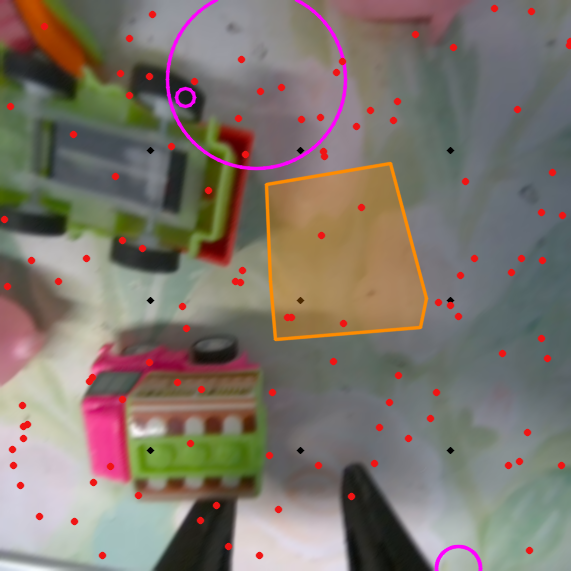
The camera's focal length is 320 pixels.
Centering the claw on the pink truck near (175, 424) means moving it 0.024 m to the left and 0.032 m up.
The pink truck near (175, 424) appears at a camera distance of 0.071 m.
